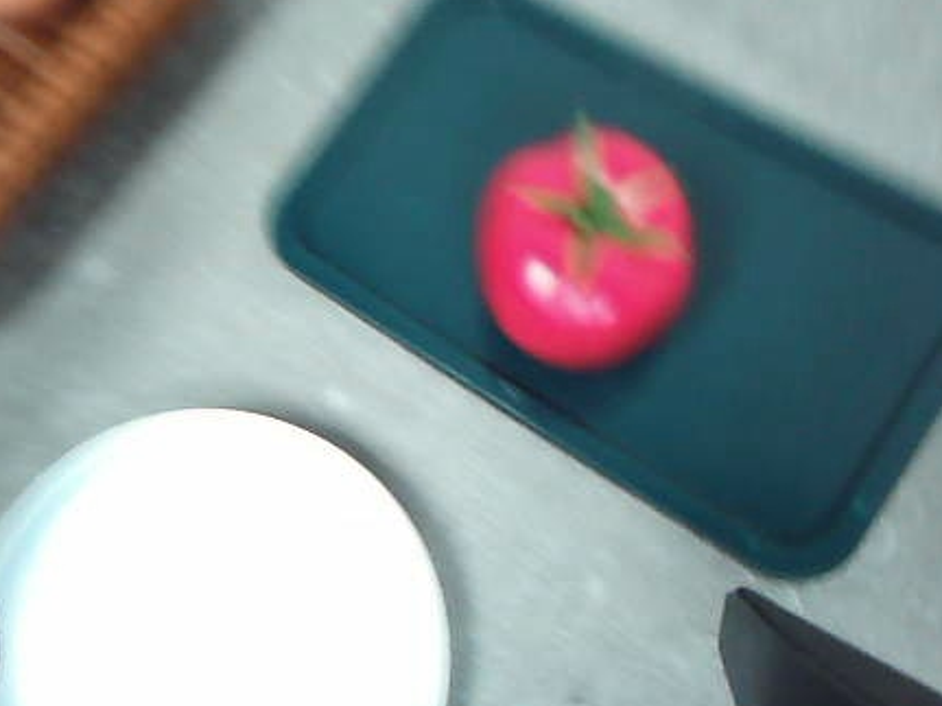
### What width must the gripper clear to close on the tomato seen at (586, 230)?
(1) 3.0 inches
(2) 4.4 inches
1

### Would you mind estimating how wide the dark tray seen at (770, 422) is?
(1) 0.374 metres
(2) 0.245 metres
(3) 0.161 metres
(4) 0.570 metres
3

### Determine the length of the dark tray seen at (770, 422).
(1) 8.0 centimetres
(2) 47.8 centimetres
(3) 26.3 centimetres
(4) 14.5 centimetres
3

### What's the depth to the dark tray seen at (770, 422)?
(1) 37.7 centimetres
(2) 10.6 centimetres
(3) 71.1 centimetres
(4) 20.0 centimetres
1

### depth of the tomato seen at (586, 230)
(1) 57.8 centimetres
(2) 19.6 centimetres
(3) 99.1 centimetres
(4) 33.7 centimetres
4

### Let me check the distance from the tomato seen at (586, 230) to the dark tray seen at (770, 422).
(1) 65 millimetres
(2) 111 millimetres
2

